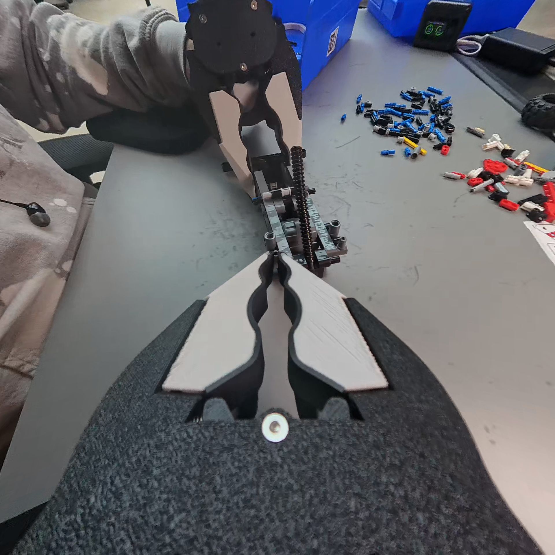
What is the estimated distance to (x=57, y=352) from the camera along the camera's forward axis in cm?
18.4

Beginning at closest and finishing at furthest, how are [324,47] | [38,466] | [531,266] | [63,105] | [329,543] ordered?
[329,543] → [38,466] → [531,266] → [63,105] → [324,47]

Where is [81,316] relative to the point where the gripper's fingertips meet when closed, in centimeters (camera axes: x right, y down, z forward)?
(-16.8, 4.7, 4.6)

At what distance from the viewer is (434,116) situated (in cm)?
33.0

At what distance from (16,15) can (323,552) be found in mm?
483

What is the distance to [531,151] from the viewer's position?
29.7 cm

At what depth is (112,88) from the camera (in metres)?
0.286

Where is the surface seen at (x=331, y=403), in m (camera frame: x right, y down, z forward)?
(0.014, 0.032, 0.059)

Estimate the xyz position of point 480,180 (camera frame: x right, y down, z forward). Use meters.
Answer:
(0.233, -0.111, 0.267)

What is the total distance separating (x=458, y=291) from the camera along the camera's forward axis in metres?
0.205

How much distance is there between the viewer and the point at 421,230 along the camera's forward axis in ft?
0.783

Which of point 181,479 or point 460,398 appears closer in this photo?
point 181,479

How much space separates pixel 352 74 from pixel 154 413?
1.790ft

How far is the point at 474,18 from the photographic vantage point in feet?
1.520

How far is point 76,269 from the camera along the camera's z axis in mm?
221

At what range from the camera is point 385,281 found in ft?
0.694

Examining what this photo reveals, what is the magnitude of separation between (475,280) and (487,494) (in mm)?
218

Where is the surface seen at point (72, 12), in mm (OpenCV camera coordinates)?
(-2352, -3039, 2674)

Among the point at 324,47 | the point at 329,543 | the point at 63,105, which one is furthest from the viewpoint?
the point at 324,47

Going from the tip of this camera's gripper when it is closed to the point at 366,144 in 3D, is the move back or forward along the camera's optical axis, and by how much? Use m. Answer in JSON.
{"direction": "forward", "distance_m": 0.156}

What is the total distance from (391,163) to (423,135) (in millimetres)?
76

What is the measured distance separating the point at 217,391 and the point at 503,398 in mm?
210

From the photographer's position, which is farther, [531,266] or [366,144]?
[366,144]

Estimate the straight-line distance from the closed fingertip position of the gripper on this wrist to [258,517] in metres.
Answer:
0.126

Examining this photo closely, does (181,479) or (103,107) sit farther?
(103,107)

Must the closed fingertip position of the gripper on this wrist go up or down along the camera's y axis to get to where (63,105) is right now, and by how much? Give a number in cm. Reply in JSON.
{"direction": "up", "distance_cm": 21.1}
